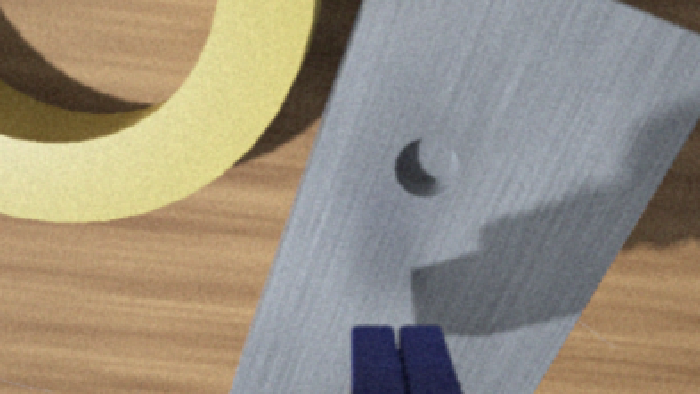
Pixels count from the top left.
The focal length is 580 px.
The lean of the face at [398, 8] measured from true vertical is 90 degrees.
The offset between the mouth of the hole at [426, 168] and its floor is 0.8 cm.
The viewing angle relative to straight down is 23 degrees.
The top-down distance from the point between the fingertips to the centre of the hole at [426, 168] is 3.6 cm.
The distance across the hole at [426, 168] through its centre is 1.4 cm.
